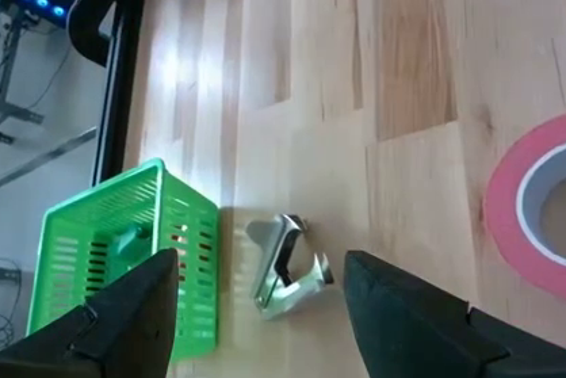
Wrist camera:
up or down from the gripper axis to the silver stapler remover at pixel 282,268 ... down
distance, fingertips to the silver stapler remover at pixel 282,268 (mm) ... 110
